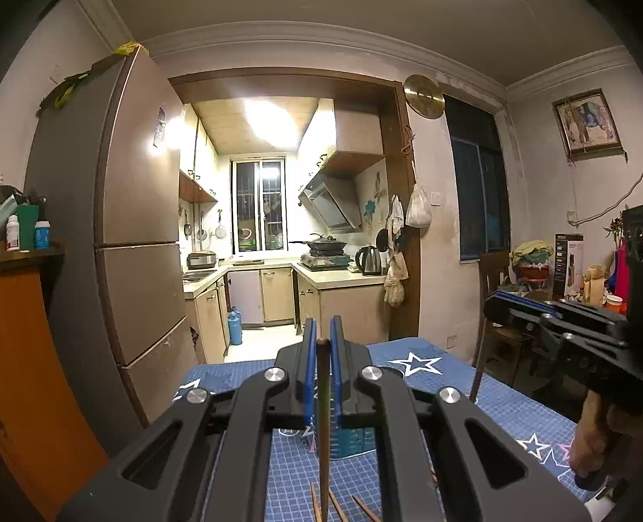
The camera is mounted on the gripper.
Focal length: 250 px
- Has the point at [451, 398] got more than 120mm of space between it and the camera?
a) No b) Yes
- a) No
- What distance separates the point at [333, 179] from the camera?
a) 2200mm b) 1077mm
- a) 2200mm
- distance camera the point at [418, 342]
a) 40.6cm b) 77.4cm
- b) 77.4cm
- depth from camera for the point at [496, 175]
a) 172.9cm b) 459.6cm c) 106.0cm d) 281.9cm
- a) 172.9cm
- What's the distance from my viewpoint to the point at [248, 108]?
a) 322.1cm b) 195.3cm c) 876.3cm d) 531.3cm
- b) 195.3cm
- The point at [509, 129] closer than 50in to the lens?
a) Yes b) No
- b) No
